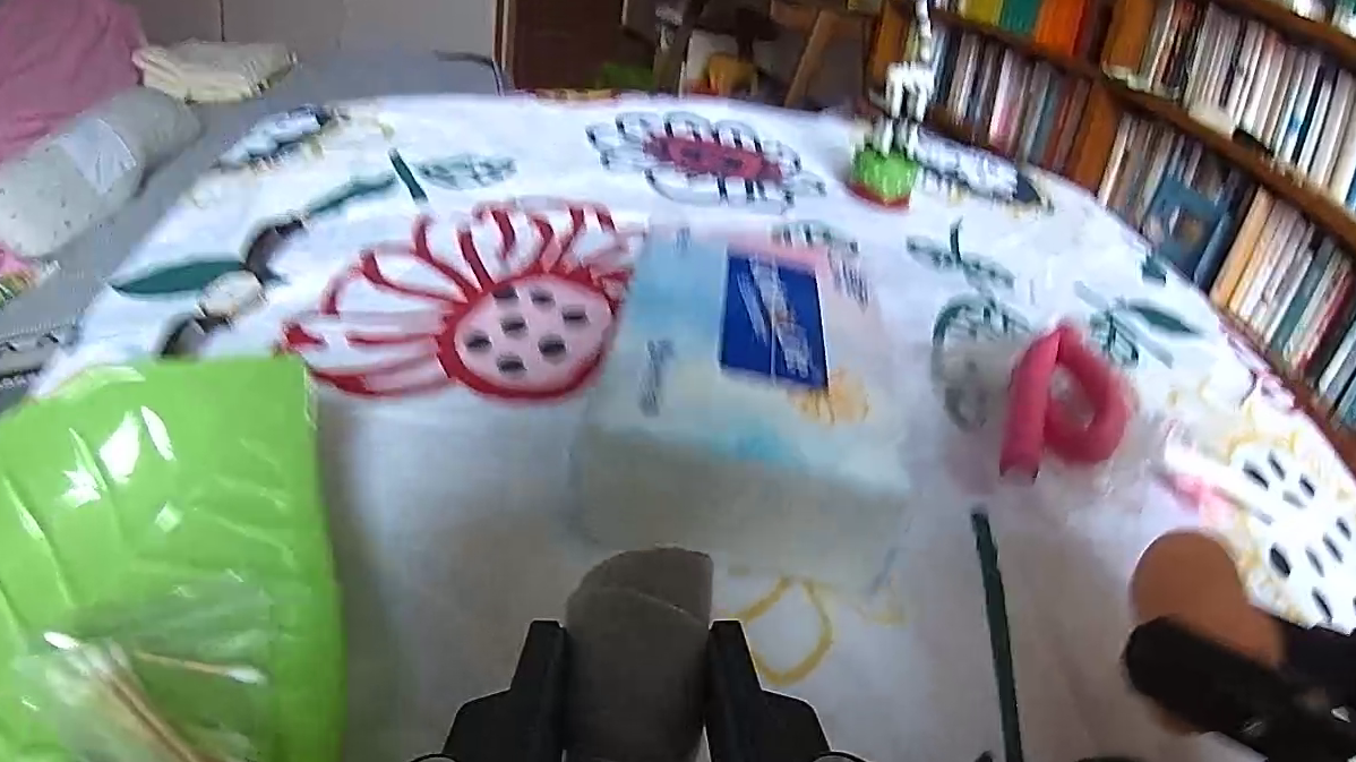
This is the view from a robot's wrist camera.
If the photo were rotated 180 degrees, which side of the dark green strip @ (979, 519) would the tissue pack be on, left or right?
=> right
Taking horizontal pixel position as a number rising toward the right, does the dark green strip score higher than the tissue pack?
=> yes
